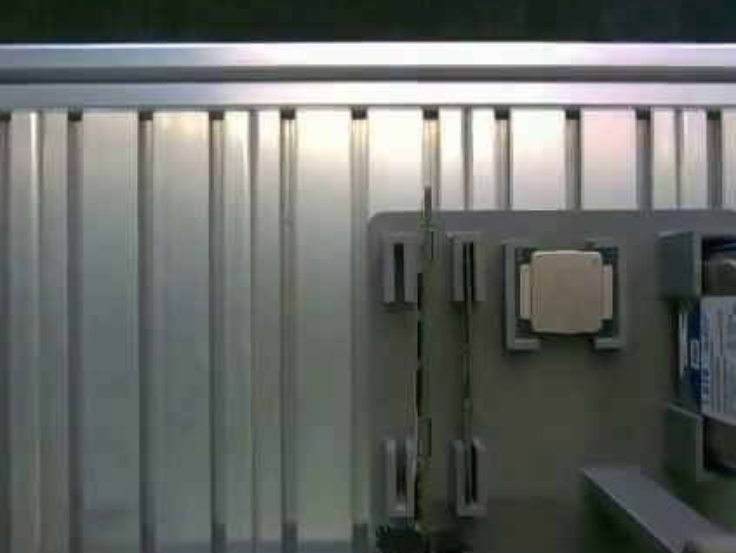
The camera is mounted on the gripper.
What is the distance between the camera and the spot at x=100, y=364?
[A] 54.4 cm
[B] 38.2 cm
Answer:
B
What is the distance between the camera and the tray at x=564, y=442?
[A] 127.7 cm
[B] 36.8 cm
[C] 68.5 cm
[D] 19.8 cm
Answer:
B
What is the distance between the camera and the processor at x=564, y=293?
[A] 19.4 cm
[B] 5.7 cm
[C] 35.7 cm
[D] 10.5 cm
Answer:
C
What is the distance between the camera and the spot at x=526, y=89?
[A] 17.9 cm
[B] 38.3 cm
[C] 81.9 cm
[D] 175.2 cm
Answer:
B
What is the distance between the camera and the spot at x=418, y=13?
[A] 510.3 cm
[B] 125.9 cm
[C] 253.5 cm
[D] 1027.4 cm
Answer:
B
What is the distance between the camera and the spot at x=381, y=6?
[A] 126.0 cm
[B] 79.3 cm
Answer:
A
